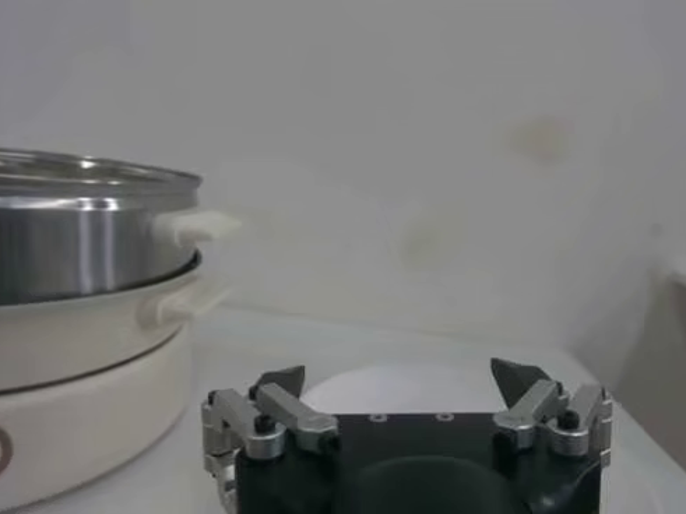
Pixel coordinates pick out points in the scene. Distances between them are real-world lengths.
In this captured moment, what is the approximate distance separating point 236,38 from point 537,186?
492 mm

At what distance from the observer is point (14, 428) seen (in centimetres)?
30.0

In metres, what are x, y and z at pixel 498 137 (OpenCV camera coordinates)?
(0.232, -0.178, 0.675)

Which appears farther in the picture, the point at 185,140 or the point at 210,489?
the point at 185,140

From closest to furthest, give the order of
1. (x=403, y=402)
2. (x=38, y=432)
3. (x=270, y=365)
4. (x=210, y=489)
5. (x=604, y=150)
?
(x=38, y=432)
(x=210, y=489)
(x=403, y=402)
(x=270, y=365)
(x=604, y=150)

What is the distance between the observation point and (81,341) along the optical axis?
31.6 cm

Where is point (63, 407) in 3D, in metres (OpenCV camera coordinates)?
(-0.181, 0.098, 0.315)

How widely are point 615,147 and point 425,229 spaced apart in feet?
1.016

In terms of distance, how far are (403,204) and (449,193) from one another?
72mm

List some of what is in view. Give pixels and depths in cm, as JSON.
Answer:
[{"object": "steamer", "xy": [55, 294], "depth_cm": 29.6}]

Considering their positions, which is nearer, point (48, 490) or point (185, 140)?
point (48, 490)

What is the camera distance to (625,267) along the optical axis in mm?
692

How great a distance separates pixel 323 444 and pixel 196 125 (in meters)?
0.643

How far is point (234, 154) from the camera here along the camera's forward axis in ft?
2.308

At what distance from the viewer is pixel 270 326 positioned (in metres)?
0.694

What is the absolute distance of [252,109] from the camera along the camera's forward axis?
2.271 ft

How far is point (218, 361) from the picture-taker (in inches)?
22.55

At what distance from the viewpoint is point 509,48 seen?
25.64 inches
